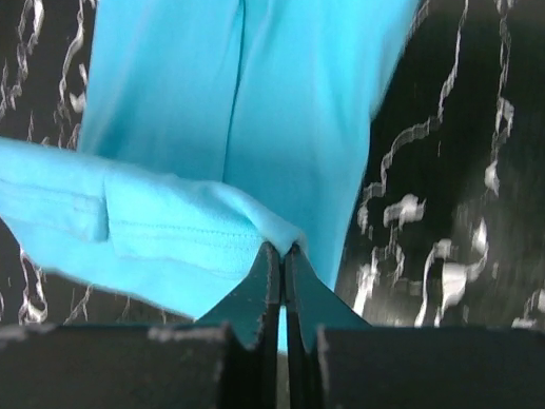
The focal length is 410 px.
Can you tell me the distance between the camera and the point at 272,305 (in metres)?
0.091

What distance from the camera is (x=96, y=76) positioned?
0.968 feet

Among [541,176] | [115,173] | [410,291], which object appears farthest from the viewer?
[410,291]

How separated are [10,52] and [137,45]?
0.418 ft

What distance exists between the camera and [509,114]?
0.212 m

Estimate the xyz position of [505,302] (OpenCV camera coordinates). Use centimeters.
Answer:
(12.7, 5.3, 21.9)

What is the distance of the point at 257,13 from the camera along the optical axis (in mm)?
247

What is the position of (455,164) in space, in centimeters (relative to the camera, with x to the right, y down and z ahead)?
(10.1, -2.2, 22.3)

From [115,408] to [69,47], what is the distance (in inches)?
13.21

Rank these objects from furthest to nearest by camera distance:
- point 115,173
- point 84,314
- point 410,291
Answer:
1. point 84,314
2. point 410,291
3. point 115,173

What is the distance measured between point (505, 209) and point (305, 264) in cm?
15.0

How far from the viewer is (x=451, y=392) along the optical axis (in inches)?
1.20

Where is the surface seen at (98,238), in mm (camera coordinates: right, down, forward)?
(-79, 16, 190)

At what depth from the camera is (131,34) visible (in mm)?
279

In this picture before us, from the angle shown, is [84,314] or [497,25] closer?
[497,25]

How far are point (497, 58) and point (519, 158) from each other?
2.14 inches

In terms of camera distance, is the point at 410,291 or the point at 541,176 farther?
the point at 410,291

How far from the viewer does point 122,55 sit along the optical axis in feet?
0.928

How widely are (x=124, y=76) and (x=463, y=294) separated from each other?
255 mm

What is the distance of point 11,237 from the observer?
0.342 meters

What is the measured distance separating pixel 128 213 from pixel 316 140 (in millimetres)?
115

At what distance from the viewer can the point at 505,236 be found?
217 mm
